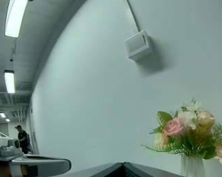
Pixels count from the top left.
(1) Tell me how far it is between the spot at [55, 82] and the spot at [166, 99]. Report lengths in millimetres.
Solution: 1129 millimeters
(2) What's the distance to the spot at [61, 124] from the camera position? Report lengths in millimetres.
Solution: 904 millimeters
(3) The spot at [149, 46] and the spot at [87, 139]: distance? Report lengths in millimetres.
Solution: 581 millimeters
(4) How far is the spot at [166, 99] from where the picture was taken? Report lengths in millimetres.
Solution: 303 millimeters
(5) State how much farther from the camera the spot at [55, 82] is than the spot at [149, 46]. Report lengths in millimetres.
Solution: 775 millimeters
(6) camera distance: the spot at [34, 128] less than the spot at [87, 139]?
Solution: nope
